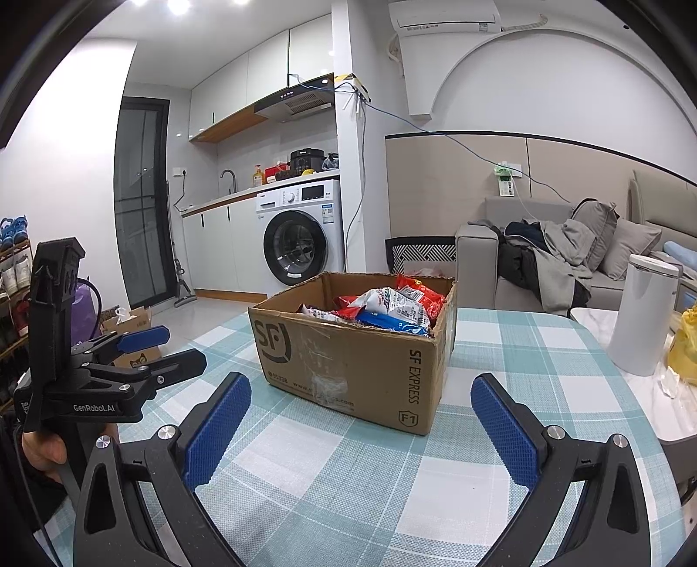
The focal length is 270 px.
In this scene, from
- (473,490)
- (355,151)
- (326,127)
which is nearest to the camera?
(473,490)

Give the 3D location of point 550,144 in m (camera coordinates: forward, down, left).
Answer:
(1.487, -1.282, -1.553)

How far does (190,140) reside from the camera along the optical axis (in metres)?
2.19

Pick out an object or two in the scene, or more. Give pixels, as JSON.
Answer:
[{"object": "tall white cylindrical bin", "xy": [644, 314]}]

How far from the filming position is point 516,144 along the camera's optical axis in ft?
5.29

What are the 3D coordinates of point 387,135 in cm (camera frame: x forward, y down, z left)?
(197.5, -142.0, -22.6)

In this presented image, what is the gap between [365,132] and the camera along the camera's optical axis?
1.61m

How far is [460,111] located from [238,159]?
90.11 inches

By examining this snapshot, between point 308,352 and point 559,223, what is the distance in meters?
1.89

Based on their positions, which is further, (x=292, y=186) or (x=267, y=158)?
(x=267, y=158)

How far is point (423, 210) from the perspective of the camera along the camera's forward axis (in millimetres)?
2095

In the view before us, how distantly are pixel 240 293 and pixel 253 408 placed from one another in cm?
222.2

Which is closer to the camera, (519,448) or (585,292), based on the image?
(519,448)

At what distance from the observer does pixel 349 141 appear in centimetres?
153.1

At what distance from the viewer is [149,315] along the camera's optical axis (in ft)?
4.06

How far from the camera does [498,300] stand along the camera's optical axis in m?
1.18

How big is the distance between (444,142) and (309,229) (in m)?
1.32

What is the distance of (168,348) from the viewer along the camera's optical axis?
1463 millimetres
